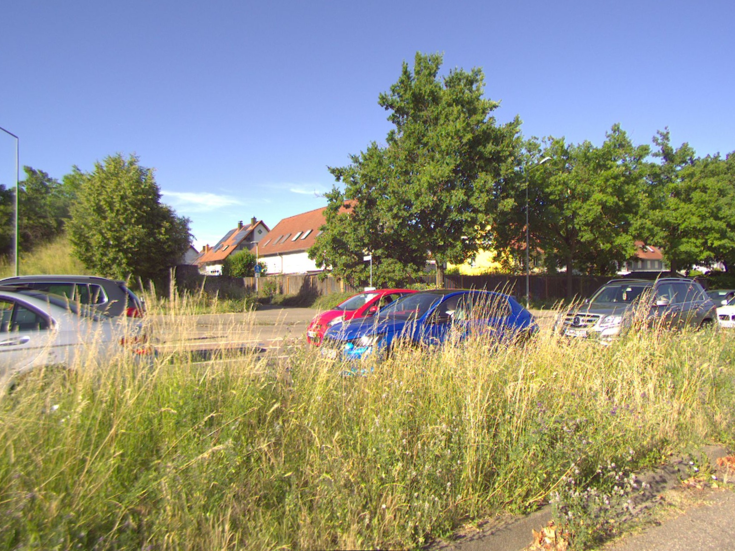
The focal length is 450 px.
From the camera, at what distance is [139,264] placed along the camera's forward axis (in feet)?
72.2

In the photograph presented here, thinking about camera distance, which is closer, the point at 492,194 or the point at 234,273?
the point at 492,194

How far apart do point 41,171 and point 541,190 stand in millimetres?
46405

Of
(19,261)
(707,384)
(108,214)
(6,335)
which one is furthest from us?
(19,261)

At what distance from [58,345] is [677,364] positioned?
6.75 metres

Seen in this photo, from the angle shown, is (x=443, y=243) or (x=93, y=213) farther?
(x=443, y=243)

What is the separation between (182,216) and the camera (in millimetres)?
56376

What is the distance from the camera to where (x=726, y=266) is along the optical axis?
46.8 m

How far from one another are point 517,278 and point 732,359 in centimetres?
2591

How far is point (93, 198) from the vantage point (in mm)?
21063

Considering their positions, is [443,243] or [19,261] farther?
[19,261]

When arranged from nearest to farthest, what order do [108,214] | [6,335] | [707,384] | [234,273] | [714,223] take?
1. [6,335]
2. [707,384]
3. [108,214]
4. [714,223]
5. [234,273]

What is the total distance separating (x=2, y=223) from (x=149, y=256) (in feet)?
42.5

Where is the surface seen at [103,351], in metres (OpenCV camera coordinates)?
(-2.80, 0.78, 4.77)

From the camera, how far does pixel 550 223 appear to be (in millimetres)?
31417

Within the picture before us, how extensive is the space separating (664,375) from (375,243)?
79.9 feet

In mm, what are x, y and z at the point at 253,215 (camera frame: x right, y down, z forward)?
(-19195, -9690, 76255)

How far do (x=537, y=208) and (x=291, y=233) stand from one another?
111 ft

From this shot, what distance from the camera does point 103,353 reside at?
15.6 ft

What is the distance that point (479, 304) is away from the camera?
468cm

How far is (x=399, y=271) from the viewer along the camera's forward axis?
26167 millimetres

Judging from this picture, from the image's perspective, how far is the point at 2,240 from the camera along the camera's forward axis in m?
27.9

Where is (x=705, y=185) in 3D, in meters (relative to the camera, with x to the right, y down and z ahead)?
(23.57, -6.03, 31.78)
